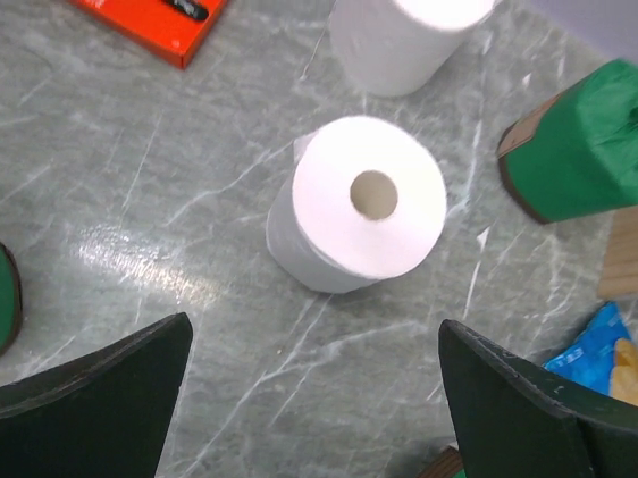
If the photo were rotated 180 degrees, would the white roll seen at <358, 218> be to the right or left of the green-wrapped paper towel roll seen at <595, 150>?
Right
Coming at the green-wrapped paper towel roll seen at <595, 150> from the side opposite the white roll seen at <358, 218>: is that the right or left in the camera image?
Right
